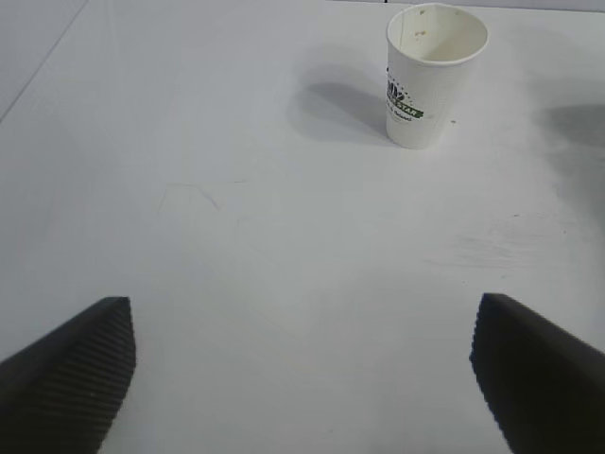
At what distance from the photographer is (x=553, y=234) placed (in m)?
0.42

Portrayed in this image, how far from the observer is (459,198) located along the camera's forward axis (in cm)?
44.4

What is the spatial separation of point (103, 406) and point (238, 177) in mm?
366

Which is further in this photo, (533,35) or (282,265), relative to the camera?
(533,35)

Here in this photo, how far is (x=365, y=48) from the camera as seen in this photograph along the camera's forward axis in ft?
1.91

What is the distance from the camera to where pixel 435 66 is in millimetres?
380

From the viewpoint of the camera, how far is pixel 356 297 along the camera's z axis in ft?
1.27

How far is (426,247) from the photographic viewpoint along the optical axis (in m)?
0.41

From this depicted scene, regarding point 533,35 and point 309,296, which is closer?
point 309,296

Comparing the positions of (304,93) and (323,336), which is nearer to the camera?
(323,336)

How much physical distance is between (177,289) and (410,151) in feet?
0.84

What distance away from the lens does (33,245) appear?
0.42m

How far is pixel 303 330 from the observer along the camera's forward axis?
37.0cm

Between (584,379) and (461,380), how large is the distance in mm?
285

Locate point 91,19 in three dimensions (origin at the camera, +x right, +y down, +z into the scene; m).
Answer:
(-0.277, -0.248, 0.627)

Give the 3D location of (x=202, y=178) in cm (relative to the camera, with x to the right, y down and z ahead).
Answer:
(-10.1, -3.4, 46.4)

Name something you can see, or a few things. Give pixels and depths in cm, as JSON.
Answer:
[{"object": "cup", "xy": [430, 75], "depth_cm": 38.8}]

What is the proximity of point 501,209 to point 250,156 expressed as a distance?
9.41 inches
